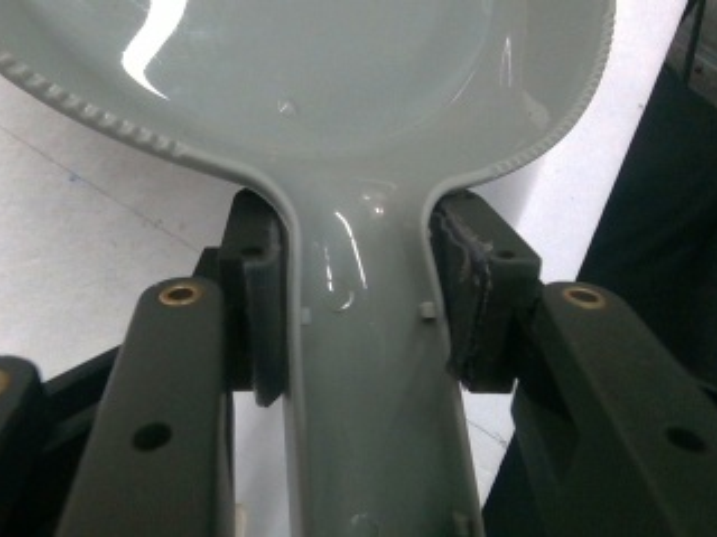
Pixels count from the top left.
- estimated depth of the spot at <476, 242>: 8.8 centimetres
- the spot at <480, 289> depth from viewpoint: 8.4 centimetres
- the spot at <518, 175> distance to camera: 18.3 centimetres
